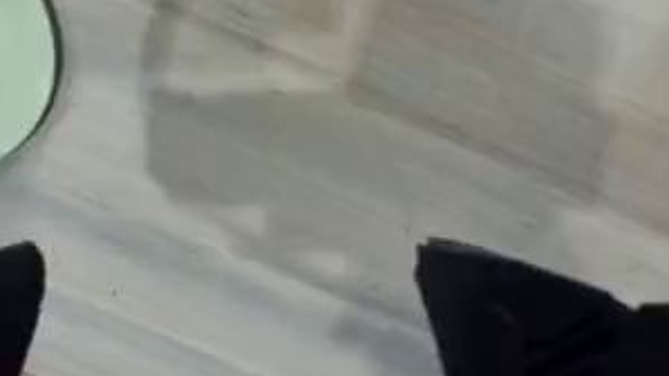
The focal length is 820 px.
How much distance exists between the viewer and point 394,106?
0.359 metres

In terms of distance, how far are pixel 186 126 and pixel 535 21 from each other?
0.500 feet

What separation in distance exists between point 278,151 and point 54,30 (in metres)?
0.110

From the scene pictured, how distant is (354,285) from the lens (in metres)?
0.387

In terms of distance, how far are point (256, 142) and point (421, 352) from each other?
131 millimetres

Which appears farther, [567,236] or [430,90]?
[567,236]

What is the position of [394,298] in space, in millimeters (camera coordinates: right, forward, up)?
(27, 390, -52)

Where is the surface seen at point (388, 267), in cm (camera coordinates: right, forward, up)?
(2.4, 38.5, -3.7)

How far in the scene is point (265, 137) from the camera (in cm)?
36.2

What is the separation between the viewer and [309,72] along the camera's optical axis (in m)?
0.353

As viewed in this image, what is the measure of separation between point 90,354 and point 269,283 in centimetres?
9.9

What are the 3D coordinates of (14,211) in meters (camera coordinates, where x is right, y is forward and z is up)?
(-0.150, 0.369, -0.011)

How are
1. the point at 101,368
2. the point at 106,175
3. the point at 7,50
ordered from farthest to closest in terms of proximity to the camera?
the point at 101,368 → the point at 106,175 → the point at 7,50

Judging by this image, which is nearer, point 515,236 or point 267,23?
point 267,23

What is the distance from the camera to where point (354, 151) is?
14.39 inches

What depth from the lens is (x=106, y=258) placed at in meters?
0.378

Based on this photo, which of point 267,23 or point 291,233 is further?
point 291,233

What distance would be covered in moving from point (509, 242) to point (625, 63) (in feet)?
0.294

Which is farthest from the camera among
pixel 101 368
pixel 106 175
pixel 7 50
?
pixel 101 368

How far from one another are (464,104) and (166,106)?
12.8cm

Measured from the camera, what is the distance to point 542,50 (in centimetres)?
35.4

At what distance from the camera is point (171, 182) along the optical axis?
1.205ft

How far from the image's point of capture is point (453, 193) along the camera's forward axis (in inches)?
14.71
